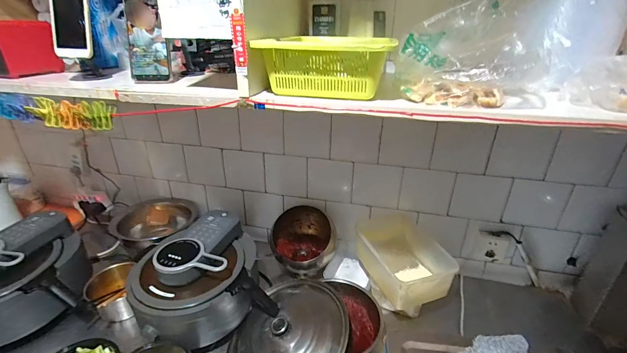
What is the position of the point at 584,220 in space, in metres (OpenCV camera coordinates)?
(0.811, 0.132, 0.921)

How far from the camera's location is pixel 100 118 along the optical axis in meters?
0.611

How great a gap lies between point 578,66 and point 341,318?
71.7 centimetres

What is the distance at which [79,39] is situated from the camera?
0.658 metres

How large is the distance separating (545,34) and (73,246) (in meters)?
1.290

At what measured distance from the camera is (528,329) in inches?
34.72

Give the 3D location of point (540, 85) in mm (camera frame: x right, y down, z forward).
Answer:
(445, -179, 603)

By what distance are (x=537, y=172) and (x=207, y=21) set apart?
94.3 centimetres

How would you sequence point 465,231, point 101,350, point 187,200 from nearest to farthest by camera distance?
point 101,350
point 465,231
point 187,200

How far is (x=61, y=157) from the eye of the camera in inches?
53.20

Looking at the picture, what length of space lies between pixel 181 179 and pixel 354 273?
73.9cm

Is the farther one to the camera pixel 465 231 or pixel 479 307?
pixel 465 231

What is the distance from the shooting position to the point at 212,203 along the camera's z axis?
1.185m

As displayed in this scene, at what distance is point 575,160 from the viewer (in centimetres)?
92.4

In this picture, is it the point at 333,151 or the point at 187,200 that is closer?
the point at 333,151

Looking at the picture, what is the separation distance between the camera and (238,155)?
3.544ft

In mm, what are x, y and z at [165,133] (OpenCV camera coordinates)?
(-533, -154, 1106)

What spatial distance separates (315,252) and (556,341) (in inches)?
28.18

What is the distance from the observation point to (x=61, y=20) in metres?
0.647

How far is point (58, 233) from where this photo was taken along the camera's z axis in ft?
3.012

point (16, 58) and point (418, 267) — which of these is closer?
point (16, 58)

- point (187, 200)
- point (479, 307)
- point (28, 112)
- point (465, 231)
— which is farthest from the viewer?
point (187, 200)

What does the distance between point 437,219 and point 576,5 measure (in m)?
0.658
